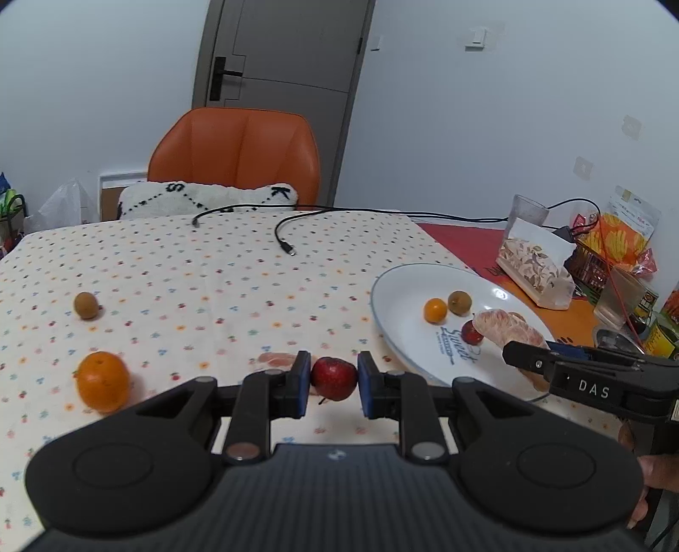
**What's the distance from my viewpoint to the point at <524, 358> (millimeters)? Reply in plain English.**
The point at <524, 358> sits 188 millimeters from the camera.

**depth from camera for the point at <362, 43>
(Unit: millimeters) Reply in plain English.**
The range from the camera to the point at <362, 43> is 1409 millimeters.

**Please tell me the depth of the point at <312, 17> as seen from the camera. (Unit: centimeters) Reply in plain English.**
The point at <312, 17> has a depth from the camera of 122.2 centimeters.

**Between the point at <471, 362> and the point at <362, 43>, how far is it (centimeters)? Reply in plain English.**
The 3D distance between the point at <362, 43> and the point at <471, 362> comes to 183.3 centimeters.

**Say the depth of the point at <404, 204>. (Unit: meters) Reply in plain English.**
The point at <404, 204> is at a depth of 1.342 meters.

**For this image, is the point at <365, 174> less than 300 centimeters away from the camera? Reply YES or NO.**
YES

